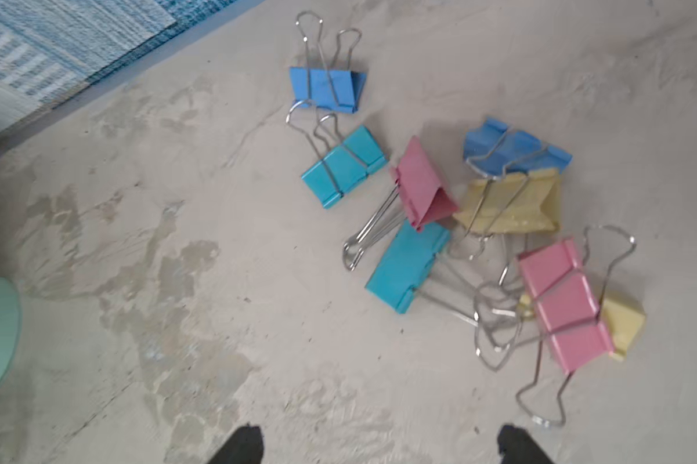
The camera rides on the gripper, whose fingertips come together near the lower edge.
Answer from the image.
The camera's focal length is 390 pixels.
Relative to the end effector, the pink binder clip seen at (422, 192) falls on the right.
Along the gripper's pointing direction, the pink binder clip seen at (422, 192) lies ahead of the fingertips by 13.4 centimeters.
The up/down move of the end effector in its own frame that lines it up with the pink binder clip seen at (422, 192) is 1.2 centimeters up.
